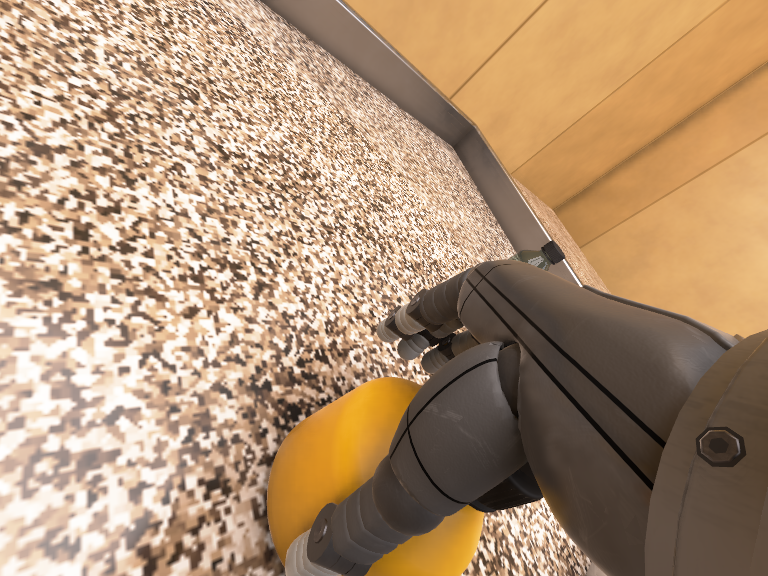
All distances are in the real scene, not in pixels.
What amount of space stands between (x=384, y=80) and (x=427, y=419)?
23.27 inches

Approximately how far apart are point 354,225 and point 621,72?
1.116 meters

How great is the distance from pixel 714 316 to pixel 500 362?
1560mm

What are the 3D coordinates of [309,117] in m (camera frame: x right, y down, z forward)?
(-0.069, -0.158, 0.344)

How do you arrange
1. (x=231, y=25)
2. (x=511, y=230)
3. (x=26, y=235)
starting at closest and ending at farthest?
(x=26, y=235) < (x=231, y=25) < (x=511, y=230)

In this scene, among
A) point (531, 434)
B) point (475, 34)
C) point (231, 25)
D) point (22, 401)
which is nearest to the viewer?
point (531, 434)

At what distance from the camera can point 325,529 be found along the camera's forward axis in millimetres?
98

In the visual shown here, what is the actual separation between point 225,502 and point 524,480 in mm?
99

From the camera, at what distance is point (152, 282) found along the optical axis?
15.2cm

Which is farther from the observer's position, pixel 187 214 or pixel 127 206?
pixel 187 214

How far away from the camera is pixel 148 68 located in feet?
0.730

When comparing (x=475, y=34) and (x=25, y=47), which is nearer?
(x=25, y=47)

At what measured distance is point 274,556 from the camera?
0.129 metres

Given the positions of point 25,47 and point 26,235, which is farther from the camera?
point 25,47

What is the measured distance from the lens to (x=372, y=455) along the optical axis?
0.369 feet

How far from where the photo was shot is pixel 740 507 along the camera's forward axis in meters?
0.033

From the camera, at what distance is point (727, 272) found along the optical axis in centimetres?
121.0

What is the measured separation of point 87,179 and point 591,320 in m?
0.192

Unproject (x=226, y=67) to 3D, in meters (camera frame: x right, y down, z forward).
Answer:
(-0.122, -0.171, 0.288)

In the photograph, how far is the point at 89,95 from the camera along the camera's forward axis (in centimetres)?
18.1

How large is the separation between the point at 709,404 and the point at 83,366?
156 millimetres

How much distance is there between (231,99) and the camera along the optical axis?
0.268 m

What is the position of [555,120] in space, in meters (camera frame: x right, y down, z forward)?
(0.501, -0.489, 1.087)
